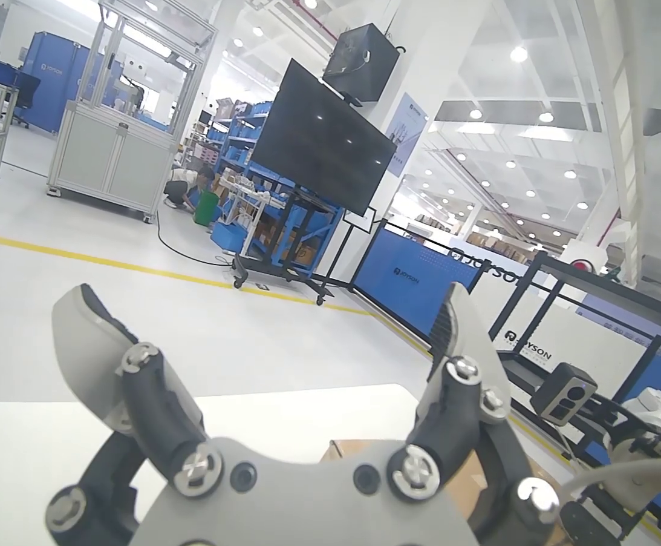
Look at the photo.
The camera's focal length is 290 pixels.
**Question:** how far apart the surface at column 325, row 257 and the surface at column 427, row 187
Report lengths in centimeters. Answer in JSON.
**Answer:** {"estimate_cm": 316.8}

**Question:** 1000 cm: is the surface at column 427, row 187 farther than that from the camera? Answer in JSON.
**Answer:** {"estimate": false}

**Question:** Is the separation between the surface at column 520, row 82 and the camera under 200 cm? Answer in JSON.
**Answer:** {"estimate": false}

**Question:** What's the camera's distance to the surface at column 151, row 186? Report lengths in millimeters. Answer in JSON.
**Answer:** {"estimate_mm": 2901}

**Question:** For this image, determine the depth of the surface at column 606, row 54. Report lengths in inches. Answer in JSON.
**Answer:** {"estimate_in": 126.7}

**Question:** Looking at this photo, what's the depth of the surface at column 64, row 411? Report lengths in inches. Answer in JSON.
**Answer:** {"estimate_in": 10.5}

